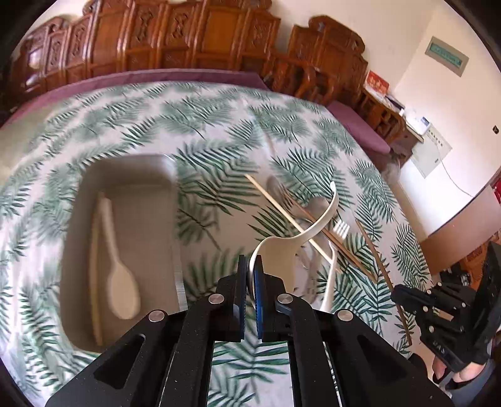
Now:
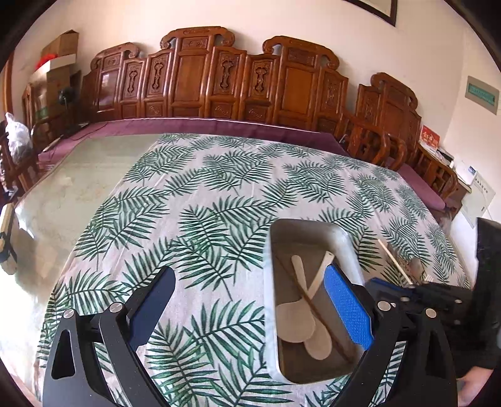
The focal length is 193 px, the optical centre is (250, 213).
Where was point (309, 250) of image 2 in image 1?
[145, 190]
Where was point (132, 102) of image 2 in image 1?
[55, 73]
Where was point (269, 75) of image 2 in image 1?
[189, 20]
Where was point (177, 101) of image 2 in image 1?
[96, 62]
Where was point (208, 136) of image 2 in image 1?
[101, 91]
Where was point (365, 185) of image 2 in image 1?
[266, 114]
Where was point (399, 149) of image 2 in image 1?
[329, 83]
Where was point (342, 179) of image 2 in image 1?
[233, 109]
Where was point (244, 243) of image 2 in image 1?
hidden
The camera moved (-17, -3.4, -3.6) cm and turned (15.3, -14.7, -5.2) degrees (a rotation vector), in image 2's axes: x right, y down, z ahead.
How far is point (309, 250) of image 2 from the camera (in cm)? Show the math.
Same point in image 1: (145, 190)
Lens distortion: too large to triangulate
Depth ≈ 29.2 cm
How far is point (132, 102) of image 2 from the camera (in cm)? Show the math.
Same point in image 1: (55, 73)
Lens distortion: too large to triangulate
Depth ≈ 102.9 cm
